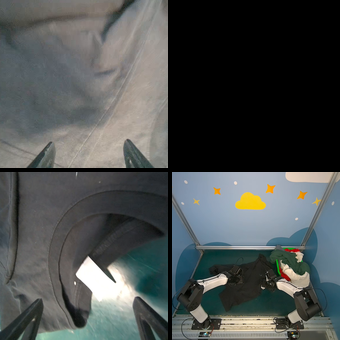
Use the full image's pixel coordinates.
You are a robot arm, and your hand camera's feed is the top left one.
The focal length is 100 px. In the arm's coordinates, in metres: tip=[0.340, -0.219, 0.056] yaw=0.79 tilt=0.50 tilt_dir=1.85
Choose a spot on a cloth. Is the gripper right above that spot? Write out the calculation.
Cloth: at (56, 84)
Going straight down, the gripper lands at: (80, 123)
Gap right in the picture ≈ -0.029 m
Gap up in the picture ≈ 0.050 m
Picture right, in the arm's axes = (cos(yaw), sin(yaw)) = (cos(0.79), sin(0.79)) = (0.704, 0.710)
Picture up, in the arm's axes = (-sin(yaw), cos(yaw)) = (-0.710, 0.704)
Move = gap right * picture right + gap up * picture up = -0.029 * (0.704, 0.710) + 0.050 * (-0.710, 0.704) = (-0.056, 0.015) m
Goal = tip + move = (0.340, -0.219) + (-0.056, 0.015) = (0.284, -0.204) m
Distance to move = sqrt((-0.056)^2 + 0.015^2) = 0.058 m
Lined up (within 0.02 m)? 0.058 >= 0.02, so no
